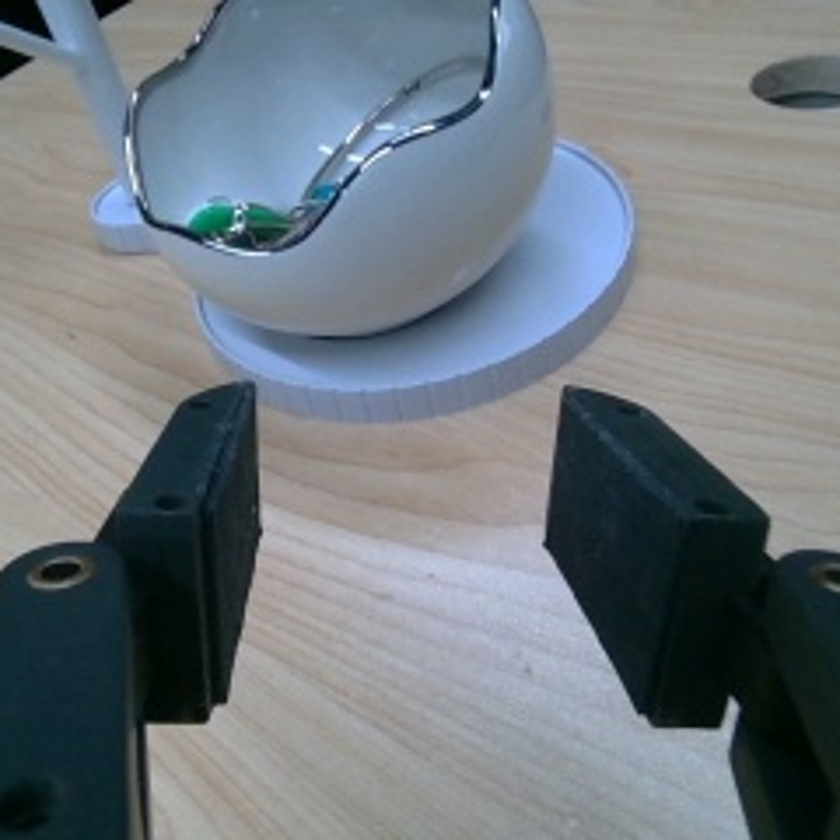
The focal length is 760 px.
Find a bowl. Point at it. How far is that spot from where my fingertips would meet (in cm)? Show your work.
Where the fingertips would meet: at (405, 464), depth ≈ 11.2 cm
Bowl: at (337, 131), depth ≈ 30.0 cm
Forward = object depth - fingertip depth = 30.0 - 11.2 = 18.8 cm
Right of the fingertips ≈ -1.2 cm
Down from the fingertips ≈ -12.0 cm
Distance = √(forward² + right² + down²) = √(18.8² + (-1.2)² + (-12.0)²) = 22.3 cm
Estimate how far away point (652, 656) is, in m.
0.079
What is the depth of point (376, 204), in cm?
19.3
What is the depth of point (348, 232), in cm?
19.7
